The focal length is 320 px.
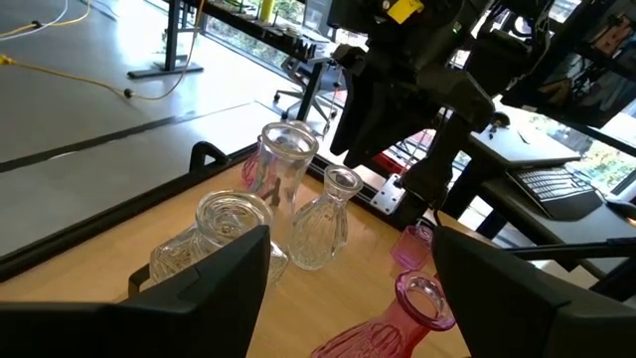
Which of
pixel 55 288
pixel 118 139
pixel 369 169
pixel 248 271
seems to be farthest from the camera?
pixel 118 139

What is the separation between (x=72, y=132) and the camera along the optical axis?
1.768 metres

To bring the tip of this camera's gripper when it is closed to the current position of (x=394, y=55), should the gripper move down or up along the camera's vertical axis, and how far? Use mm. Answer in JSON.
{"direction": "up", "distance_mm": 124}

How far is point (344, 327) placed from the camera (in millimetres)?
459

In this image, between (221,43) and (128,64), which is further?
(221,43)

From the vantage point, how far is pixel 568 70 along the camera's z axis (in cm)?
84.1

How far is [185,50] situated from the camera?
9.942ft

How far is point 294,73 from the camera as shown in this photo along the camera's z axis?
235.6 centimetres

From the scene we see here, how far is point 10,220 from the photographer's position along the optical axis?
126.5 cm

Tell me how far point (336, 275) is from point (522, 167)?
0.783 meters

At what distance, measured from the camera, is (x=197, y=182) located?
590mm

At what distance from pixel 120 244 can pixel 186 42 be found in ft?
10.491

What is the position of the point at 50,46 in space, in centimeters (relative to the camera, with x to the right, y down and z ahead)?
(-203.7, -102.0, 239.6)

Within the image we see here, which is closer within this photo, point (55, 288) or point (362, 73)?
point (362, 73)

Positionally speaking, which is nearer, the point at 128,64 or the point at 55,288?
the point at 55,288

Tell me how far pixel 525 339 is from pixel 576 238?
99.7cm

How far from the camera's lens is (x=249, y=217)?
0.654 feet

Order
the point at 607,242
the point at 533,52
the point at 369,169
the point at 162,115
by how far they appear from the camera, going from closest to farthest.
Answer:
1. the point at 533,52
2. the point at 607,242
3. the point at 369,169
4. the point at 162,115

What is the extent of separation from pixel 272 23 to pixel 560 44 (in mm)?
1778

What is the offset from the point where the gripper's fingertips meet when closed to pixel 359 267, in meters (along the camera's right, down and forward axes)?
(0.057, 0.130, 0.455)

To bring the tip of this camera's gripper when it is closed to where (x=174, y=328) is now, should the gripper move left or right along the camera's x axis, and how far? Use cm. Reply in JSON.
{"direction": "left", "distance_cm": 3.3}

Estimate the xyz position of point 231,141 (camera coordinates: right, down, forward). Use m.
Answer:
(-0.620, -0.278, 2.221)

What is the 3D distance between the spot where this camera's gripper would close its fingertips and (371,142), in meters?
0.188

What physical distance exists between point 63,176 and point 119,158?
0.277 meters

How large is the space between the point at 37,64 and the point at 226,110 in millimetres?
1259

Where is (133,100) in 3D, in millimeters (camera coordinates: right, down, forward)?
(-1299, -561, 2213)

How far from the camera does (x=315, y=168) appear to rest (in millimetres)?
755
